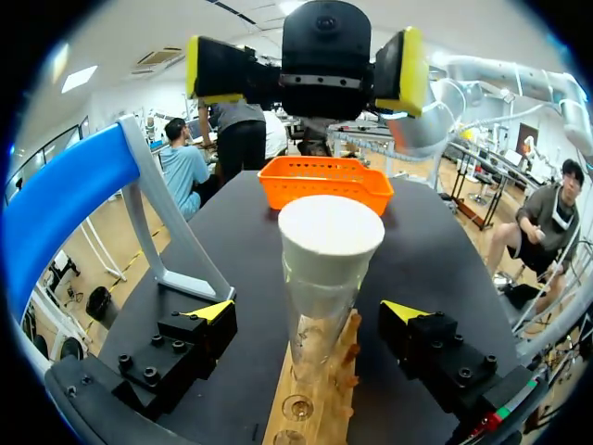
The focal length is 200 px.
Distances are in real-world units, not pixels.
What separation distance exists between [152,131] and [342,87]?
2962mm

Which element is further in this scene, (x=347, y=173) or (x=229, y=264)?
(x=347, y=173)

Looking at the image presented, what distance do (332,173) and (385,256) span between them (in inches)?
11.03

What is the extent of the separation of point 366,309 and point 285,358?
129mm

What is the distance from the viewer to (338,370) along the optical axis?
0.564 ft

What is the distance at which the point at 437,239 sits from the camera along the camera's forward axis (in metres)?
0.359

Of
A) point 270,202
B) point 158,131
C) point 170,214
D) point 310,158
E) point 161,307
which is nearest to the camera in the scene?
point 170,214

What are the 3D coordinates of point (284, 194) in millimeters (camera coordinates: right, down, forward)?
(-46, -81, 418)

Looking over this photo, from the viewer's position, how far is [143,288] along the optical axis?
10.40 inches

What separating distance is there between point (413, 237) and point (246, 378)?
0.386 m

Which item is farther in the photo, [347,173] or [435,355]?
[347,173]

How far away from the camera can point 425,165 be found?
10.779 ft

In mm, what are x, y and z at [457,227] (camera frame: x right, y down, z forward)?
(383, -11, 392)

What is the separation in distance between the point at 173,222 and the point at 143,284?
0.225 metres

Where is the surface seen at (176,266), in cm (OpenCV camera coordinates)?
(-24.8, 6.6, 31.4)

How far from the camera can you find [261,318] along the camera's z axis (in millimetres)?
244

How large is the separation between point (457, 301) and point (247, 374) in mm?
325

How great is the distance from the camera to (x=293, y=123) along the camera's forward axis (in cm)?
210.5

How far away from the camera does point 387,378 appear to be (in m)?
0.168

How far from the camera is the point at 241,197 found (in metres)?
0.511

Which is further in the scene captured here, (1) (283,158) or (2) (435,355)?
(1) (283,158)

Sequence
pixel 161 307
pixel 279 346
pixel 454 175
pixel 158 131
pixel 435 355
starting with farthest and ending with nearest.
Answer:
pixel 454 175 > pixel 158 131 > pixel 161 307 > pixel 279 346 > pixel 435 355

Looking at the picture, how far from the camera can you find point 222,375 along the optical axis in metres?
0.174
